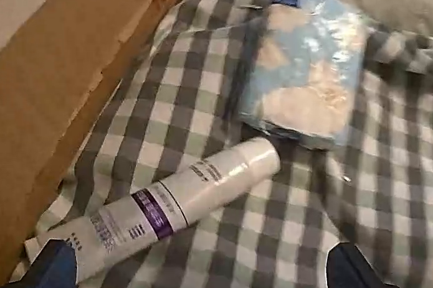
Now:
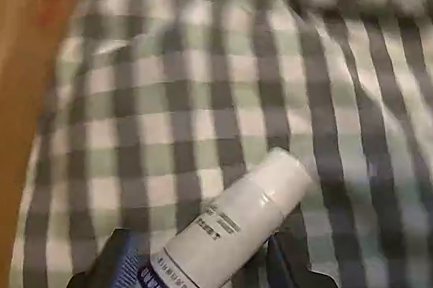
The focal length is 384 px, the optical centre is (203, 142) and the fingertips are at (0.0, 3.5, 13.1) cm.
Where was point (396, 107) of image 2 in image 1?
[382, 137]
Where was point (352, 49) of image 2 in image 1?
[364, 86]
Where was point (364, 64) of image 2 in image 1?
[368, 99]
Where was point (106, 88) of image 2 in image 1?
[184, 50]
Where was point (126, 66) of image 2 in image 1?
[200, 43]
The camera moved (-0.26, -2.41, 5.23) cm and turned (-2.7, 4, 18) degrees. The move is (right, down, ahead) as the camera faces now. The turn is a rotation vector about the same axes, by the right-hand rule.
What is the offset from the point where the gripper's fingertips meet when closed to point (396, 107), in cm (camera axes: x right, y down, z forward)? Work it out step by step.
Same point in image 1: (382, 137)
Lens distortion: large, but it has little effect on this depth
With the camera's turn undone = (382, 137) rotated by (2.7, -4, -18) degrees = (339, 70)
Disparity in x = 339 - 396 = -57 px
Pixels from centre = 339 - 203 = 136 px
Depth = (focal length × move right - pixels from centre × move ahead) / disparity = (384 × (-0.26) - 136 × 5.23) / (-57) = (-99.84 - 711.28) / (-57) = -811.12 / (-57) = 14.2 cm
Right of the camera ≈ 7.9 cm
Down from the camera ≈ -1.4 cm
Offset = (right, down, depth) - fingertips = (7.9, -1.4, 14.2) - (0.0, 3.5, 13.1) = (7.9, -4.9, 1.1) cm
Would closing now pinch that exact spot? no
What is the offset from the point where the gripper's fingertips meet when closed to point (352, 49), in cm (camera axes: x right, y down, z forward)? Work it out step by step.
Same point in image 1: (364, 86)
Lens distortion: large, but it has little effect on this depth
With the camera's turn undone = (364, 86) rotated by (2.7, -4, -18) degrees = (308, 27)
Disparity in x = 308 - 352 = -44 px
Pixels from centre = 308 - 203 = 105 px
Depth = (focal length × move right - pixels from centre × move ahead) / disparity = (384 × (-0.26) - 105 × 5.23) / (-44) = (-99.84 - 549.15) / (-44) = -648.99 / (-44) = 14.7 cm
Right of the camera ≈ 6.3 cm
Down from the camera ≈ -3.9 cm
Offset = (right, down, depth) - fingertips = (6.3, -3.9, 14.7) - (0.0, 3.5, 13.1) = (6.3, -7.4, 1.6) cm
Would closing now pinch that exact spot? no
